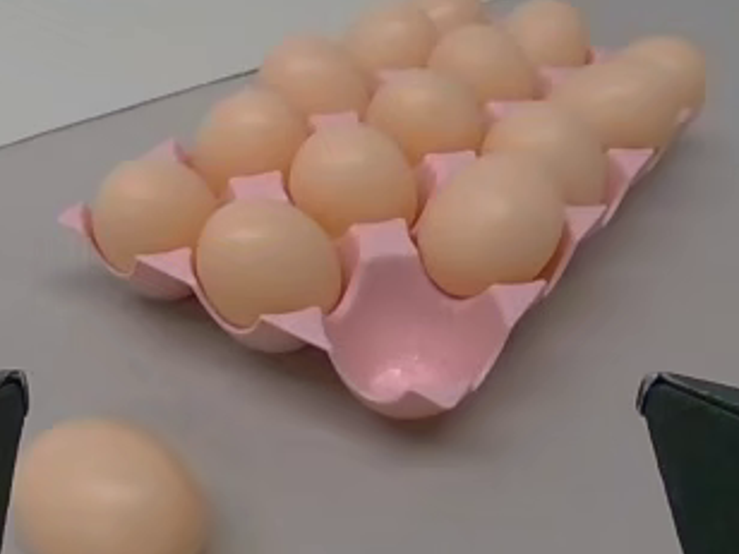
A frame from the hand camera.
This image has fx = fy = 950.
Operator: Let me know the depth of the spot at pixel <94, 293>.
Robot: 28.7 centimeters
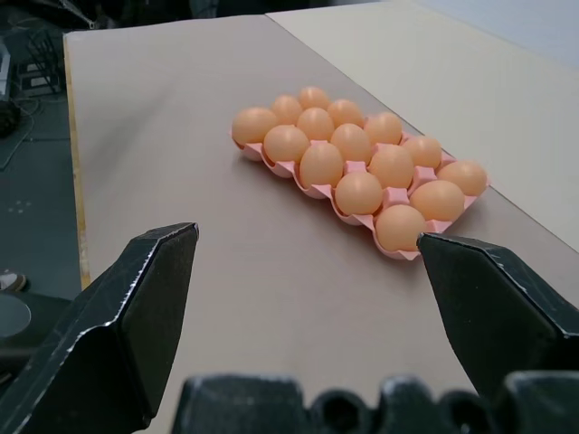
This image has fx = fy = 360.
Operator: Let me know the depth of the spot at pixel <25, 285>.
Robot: 122.2 centimeters
